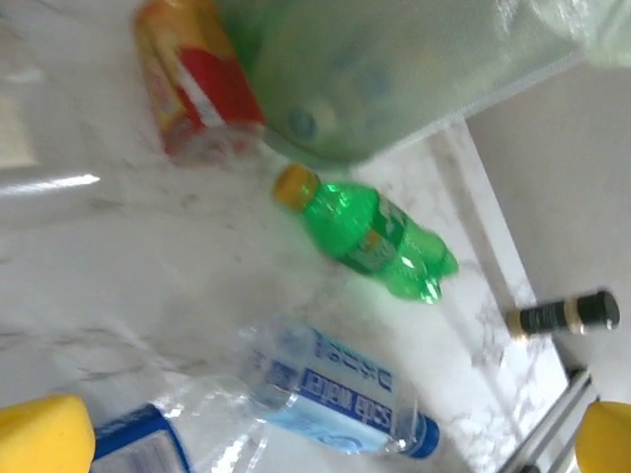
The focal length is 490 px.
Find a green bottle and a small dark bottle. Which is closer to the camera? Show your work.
Green bottle: pixel (368, 230), depth ≈ 35.1 cm
Small dark bottle: pixel (562, 312), depth ≈ 50.4 cm
Comparison: 35.1 < 50.4
Closer: green bottle
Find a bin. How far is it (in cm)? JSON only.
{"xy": [406, 49], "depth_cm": 28.4}
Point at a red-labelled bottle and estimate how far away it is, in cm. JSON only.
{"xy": [193, 80], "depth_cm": 28.5}
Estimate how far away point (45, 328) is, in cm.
24.8
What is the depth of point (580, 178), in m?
0.601
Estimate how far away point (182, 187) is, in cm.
32.2
